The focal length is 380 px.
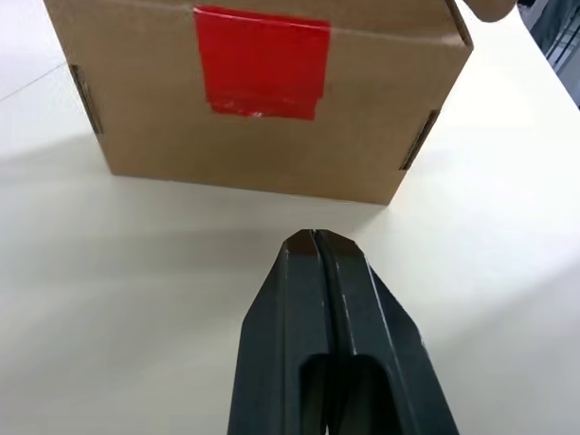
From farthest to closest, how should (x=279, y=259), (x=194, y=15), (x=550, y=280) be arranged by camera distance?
(x=550, y=280) > (x=194, y=15) > (x=279, y=259)

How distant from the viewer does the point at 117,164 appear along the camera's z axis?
0.555ft

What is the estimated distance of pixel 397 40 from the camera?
11.6cm

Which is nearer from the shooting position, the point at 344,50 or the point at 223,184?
the point at 344,50

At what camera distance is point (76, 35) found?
0.398 feet

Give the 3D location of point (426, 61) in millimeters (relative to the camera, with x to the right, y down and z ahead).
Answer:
(45, -51, 121)

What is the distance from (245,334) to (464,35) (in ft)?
0.390

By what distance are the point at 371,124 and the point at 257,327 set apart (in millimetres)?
100

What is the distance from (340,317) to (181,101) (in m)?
0.106

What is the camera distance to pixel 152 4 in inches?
4.42

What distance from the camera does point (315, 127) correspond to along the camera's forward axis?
0.463 ft

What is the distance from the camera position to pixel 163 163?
164 millimetres

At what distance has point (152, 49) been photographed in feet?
0.402

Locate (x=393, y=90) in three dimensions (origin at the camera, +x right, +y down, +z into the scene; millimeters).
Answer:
(36, -44, 128)

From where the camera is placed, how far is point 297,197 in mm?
169

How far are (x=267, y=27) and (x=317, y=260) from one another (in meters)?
0.080

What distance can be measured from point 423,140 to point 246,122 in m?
0.069

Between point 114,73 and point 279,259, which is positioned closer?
point 279,259

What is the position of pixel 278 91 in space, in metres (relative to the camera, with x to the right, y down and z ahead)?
(-0.004, -0.044, 0.130)

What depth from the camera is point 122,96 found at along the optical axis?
0.138 metres

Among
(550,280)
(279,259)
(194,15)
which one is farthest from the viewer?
(550,280)

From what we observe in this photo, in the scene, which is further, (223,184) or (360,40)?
(223,184)

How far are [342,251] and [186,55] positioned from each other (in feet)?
0.292
